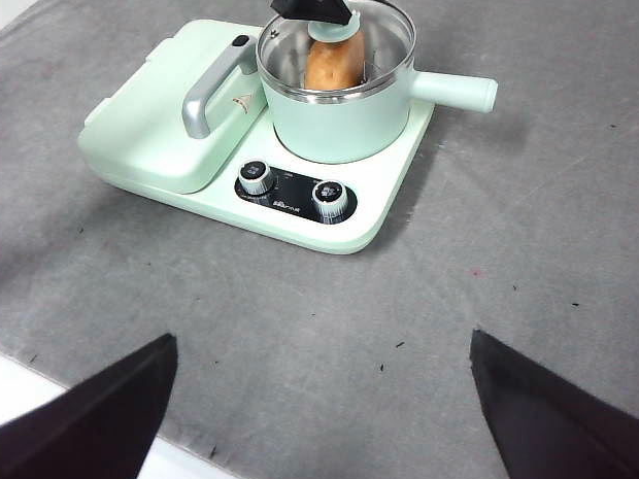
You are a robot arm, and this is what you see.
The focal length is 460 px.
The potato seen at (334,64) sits 45.2 cm from the camera.
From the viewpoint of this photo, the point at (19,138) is 67.6 cm away.
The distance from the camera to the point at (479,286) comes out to 44.7 cm.
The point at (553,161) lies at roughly 51.8 cm from the camera.
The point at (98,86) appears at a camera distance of 72.1 cm.
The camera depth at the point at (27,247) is 55.6 cm.
